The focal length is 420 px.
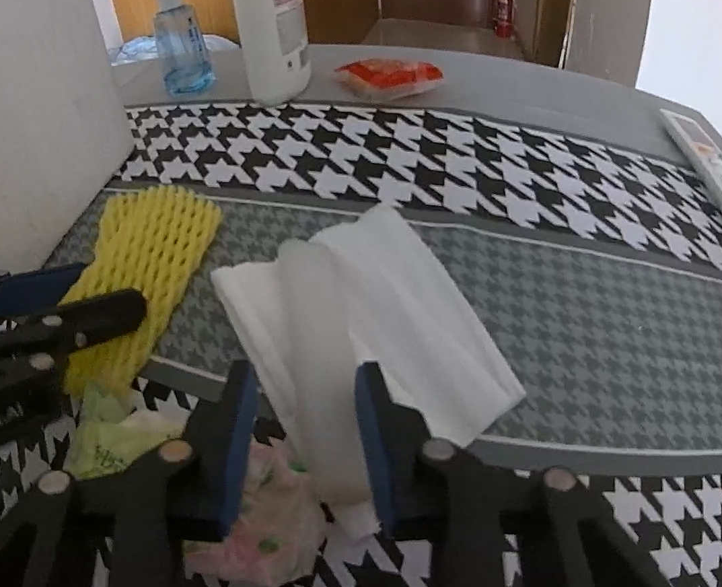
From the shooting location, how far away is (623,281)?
0.583 ft

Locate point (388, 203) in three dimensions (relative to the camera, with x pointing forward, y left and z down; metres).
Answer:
(0.215, -0.015, -0.047)

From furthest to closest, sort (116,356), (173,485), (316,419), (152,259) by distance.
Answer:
1. (152,259)
2. (116,356)
3. (316,419)
4. (173,485)

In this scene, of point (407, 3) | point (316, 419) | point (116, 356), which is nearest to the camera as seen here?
point (316, 419)

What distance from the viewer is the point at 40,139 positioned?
0.167 meters

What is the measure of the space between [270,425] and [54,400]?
0.074 meters

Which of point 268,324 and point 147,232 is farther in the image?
point 147,232

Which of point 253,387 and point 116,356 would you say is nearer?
point 253,387

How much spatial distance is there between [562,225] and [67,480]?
23.0cm

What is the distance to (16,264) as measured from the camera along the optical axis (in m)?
0.165

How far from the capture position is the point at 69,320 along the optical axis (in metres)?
0.116

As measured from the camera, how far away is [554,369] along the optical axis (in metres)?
0.150

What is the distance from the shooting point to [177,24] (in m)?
0.280

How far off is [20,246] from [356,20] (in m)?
2.950

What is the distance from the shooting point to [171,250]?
0.180 m

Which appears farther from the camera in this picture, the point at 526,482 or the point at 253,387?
the point at 253,387

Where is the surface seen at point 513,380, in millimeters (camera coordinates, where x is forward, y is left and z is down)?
(142, -56, 32)

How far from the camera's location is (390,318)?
15.6cm

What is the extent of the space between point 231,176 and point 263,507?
19.5cm

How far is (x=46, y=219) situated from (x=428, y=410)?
22.4 centimetres

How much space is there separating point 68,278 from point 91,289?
1.2 centimetres

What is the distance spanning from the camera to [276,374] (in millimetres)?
141

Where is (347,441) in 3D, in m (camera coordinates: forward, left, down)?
(0.117, 0.003, 0.044)
